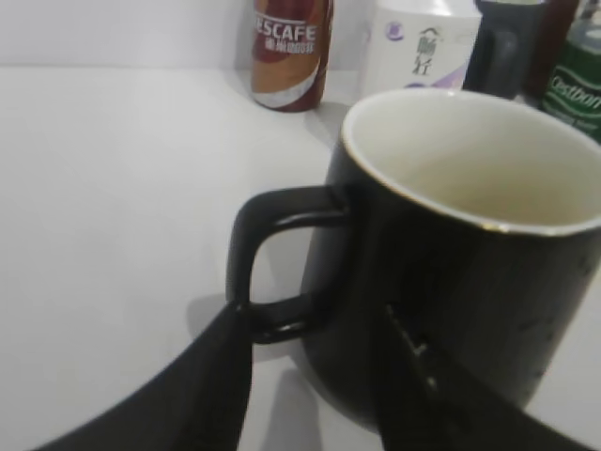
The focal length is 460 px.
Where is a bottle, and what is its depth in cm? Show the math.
Position in the image: (293, 28)
Edge pixels: (252, 53), (327, 56)
Apparent span = √((327 − 252)² + (56 − 53)²) = 75 px
Real span ≈ 5.3 cm
Depth = focal length × real span ÷ apparent span = 460 × 5.3 ÷ 75 = 32.5 cm
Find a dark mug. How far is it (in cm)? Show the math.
Position in the image: (445, 168)
Edge pixels: (336, 402), (491, 97)
Apparent span = √((491 − 336)² + (402 − 97)²) = 342 px
Real span ≈ 11.4 cm
Depth = focal length × real span ÷ apparent span = 460 × 11.4 ÷ 342 = 15.3 cm
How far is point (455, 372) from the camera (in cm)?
8.3
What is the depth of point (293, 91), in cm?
33.0
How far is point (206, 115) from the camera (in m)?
0.327
